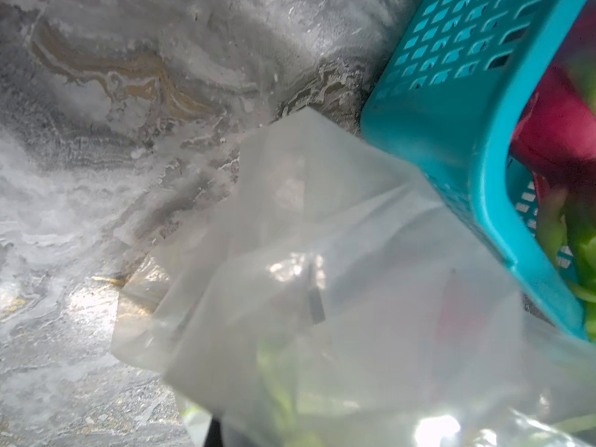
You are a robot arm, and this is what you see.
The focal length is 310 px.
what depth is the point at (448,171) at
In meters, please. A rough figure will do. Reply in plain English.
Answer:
Estimated at 0.13 meters.
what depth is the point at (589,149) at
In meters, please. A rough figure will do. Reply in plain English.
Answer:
Estimated at 0.21 meters.
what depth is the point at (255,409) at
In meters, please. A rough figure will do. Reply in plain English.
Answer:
Estimated at 0.08 meters.
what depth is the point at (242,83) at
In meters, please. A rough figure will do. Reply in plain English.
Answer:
Estimated at 0.16 meters.
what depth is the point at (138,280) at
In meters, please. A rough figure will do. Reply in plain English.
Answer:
Estimated at 0.16 meters.
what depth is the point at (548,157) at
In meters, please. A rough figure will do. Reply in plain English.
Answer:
Estimated at 0.23 meters.
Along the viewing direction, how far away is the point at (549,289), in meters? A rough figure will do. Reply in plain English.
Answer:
Its depth is about 0.16 meters.
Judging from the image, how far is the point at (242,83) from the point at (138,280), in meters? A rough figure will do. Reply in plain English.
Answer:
~0.12 meters
